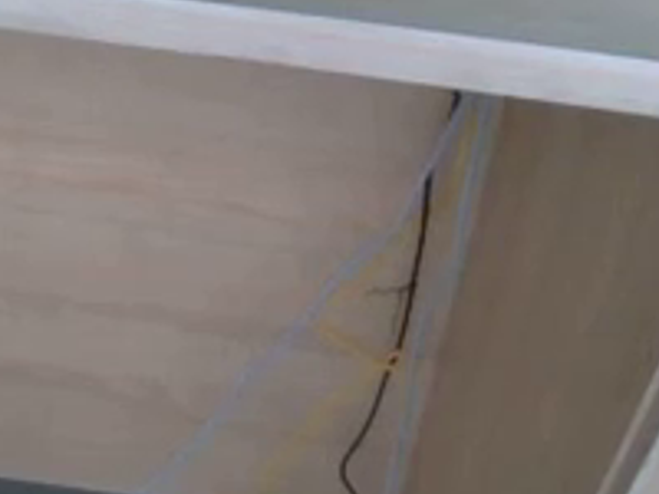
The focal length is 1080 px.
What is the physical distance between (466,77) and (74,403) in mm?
915

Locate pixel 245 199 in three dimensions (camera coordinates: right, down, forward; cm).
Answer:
(-7.4, -4.1, 94.6)

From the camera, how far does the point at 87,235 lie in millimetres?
988

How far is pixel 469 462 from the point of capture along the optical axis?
78.6cm

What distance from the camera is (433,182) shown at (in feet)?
2.954

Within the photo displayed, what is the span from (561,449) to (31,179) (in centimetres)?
57.9

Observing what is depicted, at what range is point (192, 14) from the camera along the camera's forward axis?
30.5 cm

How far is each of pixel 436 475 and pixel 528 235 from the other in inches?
12.09

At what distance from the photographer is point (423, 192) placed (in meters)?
0.918

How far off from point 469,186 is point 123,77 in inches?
11.45

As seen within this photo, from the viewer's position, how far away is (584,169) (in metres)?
0.578

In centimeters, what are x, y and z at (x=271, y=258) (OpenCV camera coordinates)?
(-5.3, 1.1, 98.7)

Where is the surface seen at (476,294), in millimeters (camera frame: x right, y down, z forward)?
(111, 37, 841)

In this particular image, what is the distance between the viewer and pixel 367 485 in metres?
1.181

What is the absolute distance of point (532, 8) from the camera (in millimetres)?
327

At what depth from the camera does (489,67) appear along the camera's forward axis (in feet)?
1.024

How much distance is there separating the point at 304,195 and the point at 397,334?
0.178 metres

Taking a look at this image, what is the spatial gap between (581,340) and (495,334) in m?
0.210
